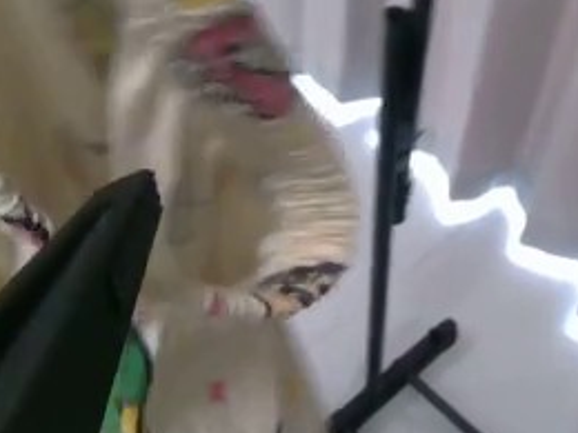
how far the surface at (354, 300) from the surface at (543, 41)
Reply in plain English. Straight-line distance, the surface at (354, 300) to the surface at (543, 41): 0.55 metres.
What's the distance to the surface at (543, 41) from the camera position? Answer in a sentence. The camera sees the surface at (543, 41) at a depth of 1.11 metres.
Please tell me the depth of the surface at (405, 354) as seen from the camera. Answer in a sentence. The distance from the camera to the surface at (405, 354) comes out to 1.21 metres.
